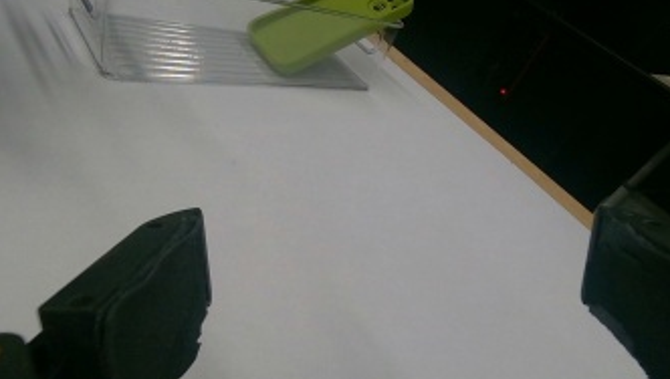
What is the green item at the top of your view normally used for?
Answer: Protecting a phone.
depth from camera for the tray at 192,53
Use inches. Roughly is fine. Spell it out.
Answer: thirteen inches
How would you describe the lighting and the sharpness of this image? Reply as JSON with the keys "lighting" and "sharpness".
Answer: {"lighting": "dim", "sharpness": "slightly soft"}
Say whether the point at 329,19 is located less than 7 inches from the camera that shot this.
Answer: no
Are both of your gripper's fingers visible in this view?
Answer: Yes, both are visible.
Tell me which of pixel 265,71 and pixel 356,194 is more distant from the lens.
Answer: pixel 265,71
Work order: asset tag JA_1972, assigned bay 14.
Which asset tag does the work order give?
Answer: The work order gives the asset tag JA_1972.
